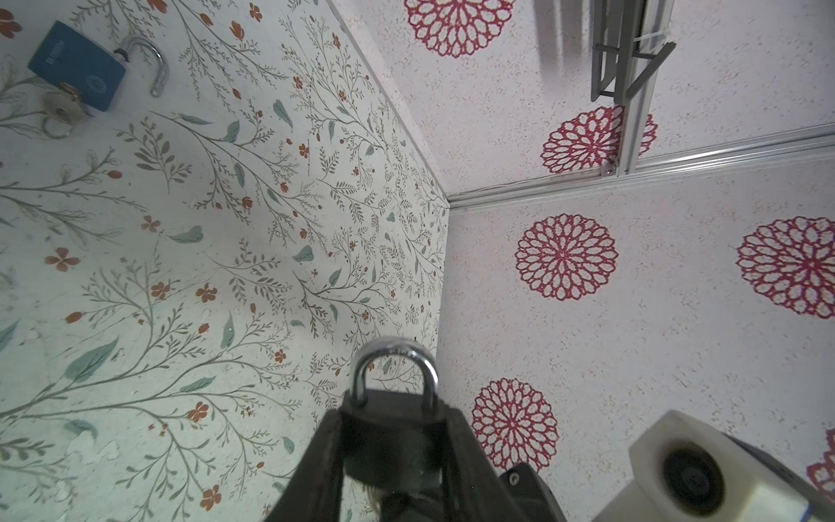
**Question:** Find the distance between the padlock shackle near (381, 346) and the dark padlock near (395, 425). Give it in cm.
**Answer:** ~2.0 centimetres.

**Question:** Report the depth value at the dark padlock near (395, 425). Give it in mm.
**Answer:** ~80 millimetres.

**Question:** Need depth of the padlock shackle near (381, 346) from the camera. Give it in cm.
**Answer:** ~8.1 centimetres.

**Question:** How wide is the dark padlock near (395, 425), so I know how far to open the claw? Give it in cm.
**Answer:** ~3.1 centimetres.

